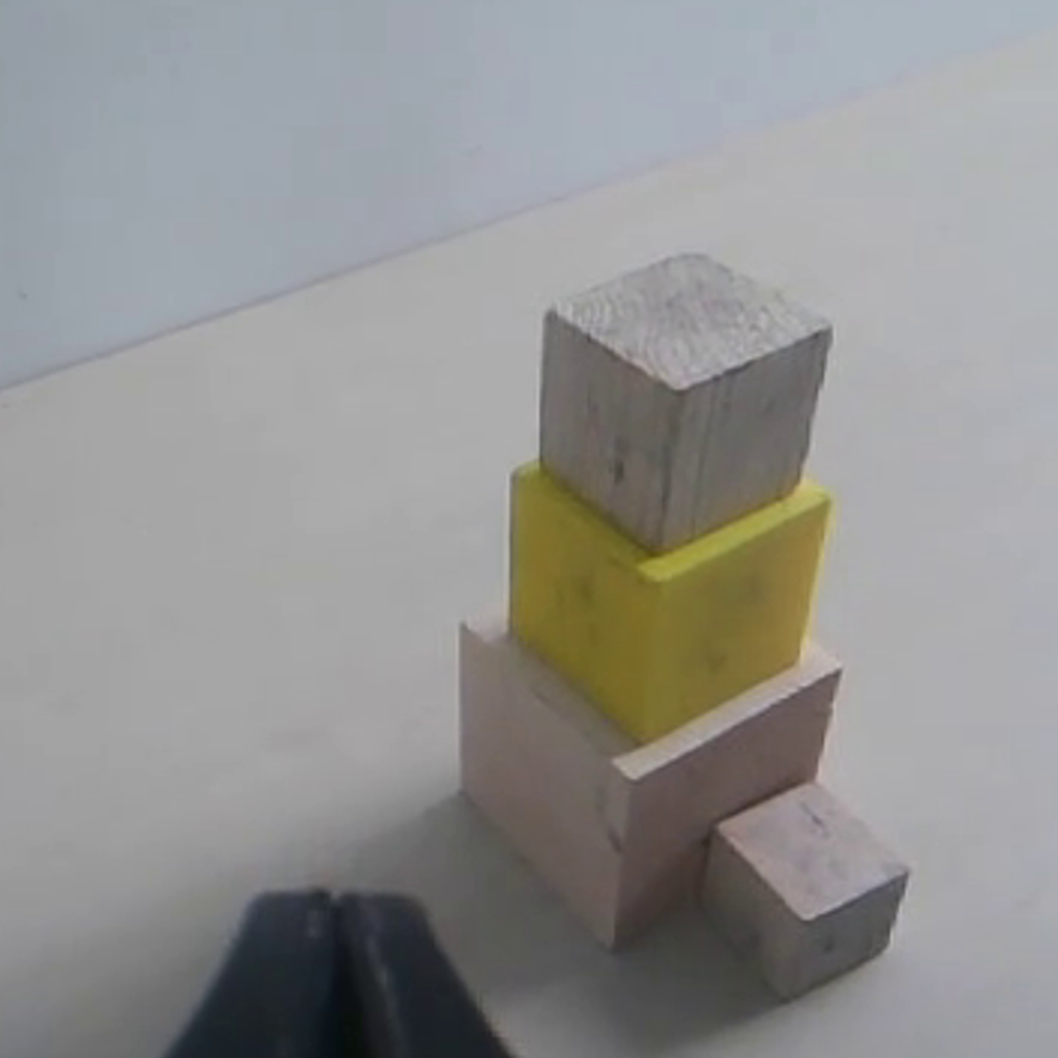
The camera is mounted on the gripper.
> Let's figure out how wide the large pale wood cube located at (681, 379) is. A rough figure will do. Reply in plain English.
I'd estimate 7 cm.
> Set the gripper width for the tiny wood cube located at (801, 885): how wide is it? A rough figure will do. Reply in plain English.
It's about 5 cm across.
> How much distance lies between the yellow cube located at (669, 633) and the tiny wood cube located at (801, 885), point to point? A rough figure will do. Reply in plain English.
That's roughly 10 cm.
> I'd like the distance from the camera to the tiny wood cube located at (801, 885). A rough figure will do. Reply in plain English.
Somewhere near 42 cm.
